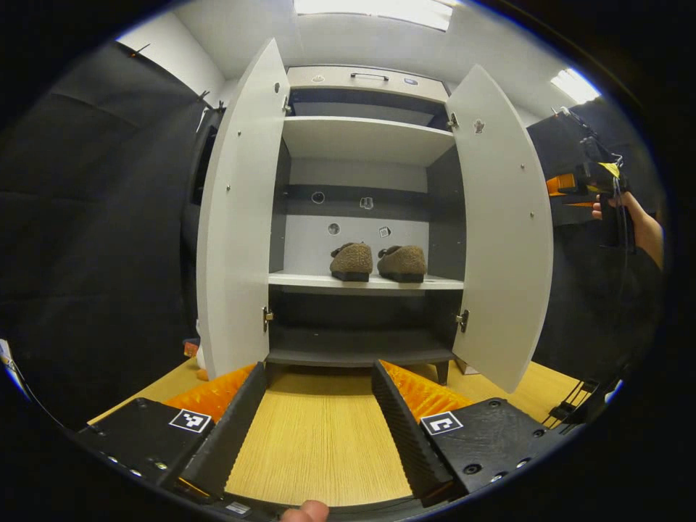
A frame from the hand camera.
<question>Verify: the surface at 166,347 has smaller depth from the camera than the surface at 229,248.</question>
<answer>Nope</answer>
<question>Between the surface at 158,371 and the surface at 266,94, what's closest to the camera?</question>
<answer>The surface at 266,94</answer>
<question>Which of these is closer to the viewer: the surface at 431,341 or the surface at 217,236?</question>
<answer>The surface at 217,236</answer>
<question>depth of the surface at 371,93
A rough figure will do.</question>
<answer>Approximately 0.51 m</answer>
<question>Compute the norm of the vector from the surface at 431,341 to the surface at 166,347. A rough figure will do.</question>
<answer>Approximately 0.94 m</answer>
